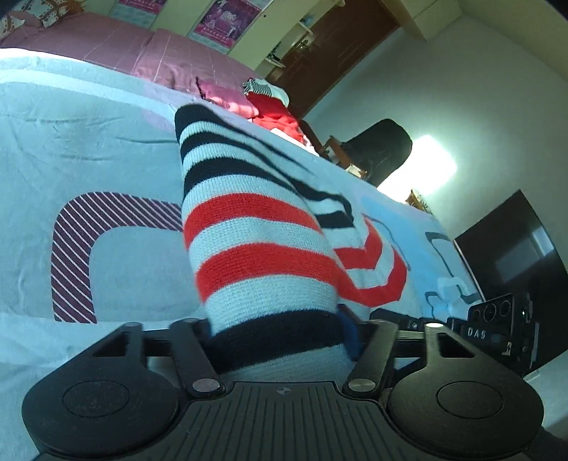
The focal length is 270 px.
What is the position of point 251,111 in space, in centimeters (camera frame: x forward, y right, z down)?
(97.6, -13.6, -55.7)

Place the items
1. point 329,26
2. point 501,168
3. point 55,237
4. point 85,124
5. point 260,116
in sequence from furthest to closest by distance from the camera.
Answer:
point 329,26 > point 501,168 > point 260,116 > point 85,124 > point 55,237

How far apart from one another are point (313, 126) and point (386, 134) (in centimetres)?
118.6

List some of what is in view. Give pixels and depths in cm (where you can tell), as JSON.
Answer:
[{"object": "light blue bed sheet", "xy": [88, 149], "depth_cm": 14.4}, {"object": "red garment", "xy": [277, 113], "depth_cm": 112.9}, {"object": "black screen", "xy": [514, 255], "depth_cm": 140.5}, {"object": "pink cover", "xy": [106, 46]}, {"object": "dark chair", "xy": [383, 145], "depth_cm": 241.8}]

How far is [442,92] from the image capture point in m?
2.040

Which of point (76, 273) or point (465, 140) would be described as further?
point (465, 140)

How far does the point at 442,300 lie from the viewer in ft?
1.532

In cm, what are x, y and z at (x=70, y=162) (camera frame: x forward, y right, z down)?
(12.9, -14.3, -5.8)

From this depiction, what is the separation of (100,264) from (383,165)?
270.1 centimetres

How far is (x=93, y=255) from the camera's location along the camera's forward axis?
12.0cm

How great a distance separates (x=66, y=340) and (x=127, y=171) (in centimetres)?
12.4

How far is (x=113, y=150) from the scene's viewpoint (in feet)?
0.525

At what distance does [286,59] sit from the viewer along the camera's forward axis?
2.460 m

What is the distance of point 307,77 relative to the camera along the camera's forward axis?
2.780m

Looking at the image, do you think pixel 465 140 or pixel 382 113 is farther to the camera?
pixel 382 113

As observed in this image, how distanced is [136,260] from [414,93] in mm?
3097

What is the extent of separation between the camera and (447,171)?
2.067 metres

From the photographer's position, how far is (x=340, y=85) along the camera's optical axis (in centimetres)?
296.5
